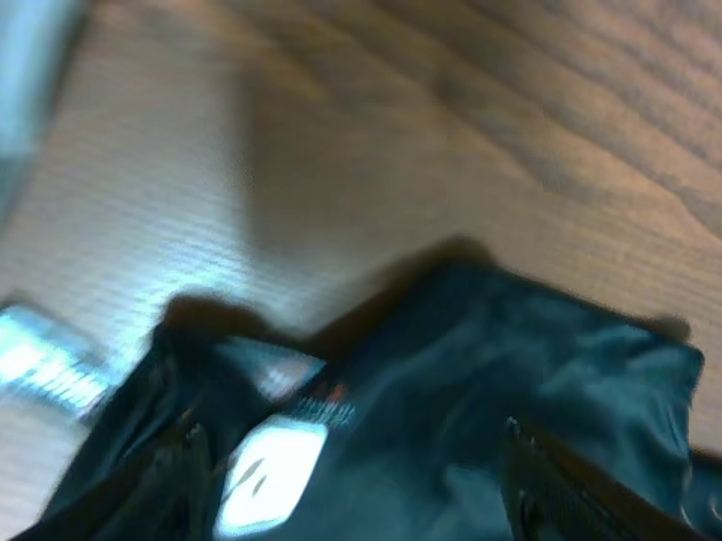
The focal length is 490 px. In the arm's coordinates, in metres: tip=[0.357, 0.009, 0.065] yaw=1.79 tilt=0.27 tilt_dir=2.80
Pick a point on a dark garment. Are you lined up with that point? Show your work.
Dark garment: pixel (492, 350)
Where the gripper would land: (320, 319)
Offset right in the image ~ 0.062 m
Offset up in the image ~ -0.013 m
Image right, in the arm's axes = (cos(yaw), sin(yaw)) = (cos(1.79), sin(1.79)) = (-0.217, 0.976)
Image up, in the arm's axes = (-sin(yaw), cos(yaw)) = (-0.976, -0.217)
Move = offset right * image right + offset up * image up = 0.062 * (-0.217, 0.976) + (-0.013) * (-0.976, -0.217) = (-0.001, 0.063) m
New position = tip + move = (0.357, 0.009) + (-0.001, 0.063) = (0.356, 0.072) m
Length of the move = sqrt((-0.001)**2 + 0.063**2) = 0.063 m
Lined up (within 0.02 m)? 0.063 >= 0.02, so no
